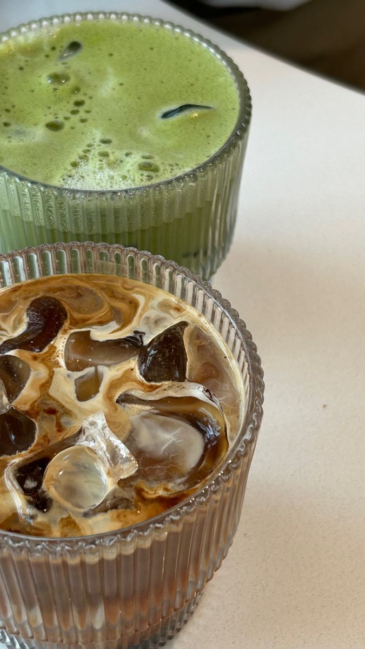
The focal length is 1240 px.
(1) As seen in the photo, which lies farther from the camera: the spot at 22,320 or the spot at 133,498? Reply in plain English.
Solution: Between the spot at 22,320 and the spot at 133,498, the greater distance from the camera belongs to the spot at 22,320.
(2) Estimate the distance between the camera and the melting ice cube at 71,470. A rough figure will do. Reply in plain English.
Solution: From the viewpoint of this photo, the melting ice cube at 71,470 is 29 centimetres away.
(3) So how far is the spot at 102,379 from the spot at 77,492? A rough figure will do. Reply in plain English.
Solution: Going straight from the spot at 102,379 to the spot at 77,492 covers 4 centimetres.
